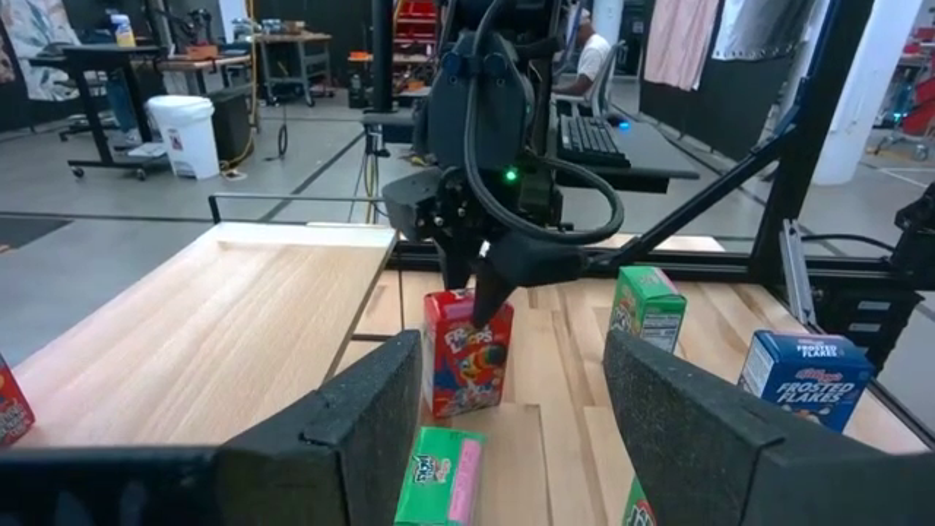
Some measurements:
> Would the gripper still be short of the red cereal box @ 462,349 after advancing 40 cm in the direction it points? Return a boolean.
False
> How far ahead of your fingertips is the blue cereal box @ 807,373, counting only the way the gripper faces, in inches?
8.6 in.
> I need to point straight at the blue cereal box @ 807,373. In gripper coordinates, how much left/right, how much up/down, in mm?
Right: 249 mm, down: 146 mm.
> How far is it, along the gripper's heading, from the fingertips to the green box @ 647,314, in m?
0.303 m.
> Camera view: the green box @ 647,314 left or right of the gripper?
Right.
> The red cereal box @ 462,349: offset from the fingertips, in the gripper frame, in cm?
Left: 2.0 cm, down: 15.9 cm, forward: 27.7 cm.
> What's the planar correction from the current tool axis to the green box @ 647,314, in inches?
Right: 6.0 in, down: 5.4 in.
